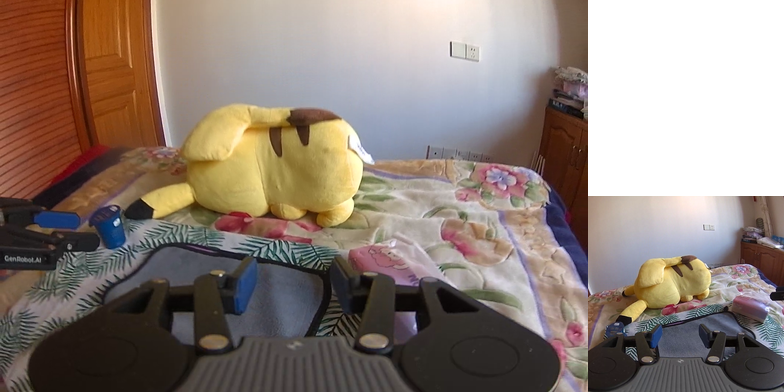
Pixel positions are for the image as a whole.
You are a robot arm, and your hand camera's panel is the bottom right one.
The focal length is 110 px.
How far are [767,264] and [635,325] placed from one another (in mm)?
1586

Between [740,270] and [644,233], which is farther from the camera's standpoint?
[644,233]

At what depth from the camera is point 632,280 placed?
1446 millimetres

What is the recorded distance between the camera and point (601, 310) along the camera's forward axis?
48.0 cm

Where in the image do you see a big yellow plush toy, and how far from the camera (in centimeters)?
(673, 281), 50.8 centimeters

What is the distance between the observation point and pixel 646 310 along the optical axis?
482 mm

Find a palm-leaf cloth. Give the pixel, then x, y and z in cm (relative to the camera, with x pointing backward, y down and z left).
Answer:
(695,312), at (-44.7, 7.3, -3.7)

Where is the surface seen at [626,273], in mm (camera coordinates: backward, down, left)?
(-1375, -285, 812)

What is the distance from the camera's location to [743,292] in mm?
603

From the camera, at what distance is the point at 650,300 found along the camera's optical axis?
18.45 inches

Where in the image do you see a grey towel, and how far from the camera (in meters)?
(695, 331), 0.346 meters

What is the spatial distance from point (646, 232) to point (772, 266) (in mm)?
1652

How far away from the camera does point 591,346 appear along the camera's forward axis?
281 mm

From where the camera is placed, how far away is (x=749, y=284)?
674 millimetres

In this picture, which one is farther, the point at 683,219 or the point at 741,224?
the point at 741,224

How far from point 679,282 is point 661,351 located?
1.058 ft

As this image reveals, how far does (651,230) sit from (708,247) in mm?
818

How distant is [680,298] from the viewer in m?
0.541

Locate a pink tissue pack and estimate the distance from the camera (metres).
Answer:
[751,307], 0.370 metres

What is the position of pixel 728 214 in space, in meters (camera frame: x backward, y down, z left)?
(-1.300, -1.224, -0.655)

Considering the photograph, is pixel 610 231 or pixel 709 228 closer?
pixel 610 231
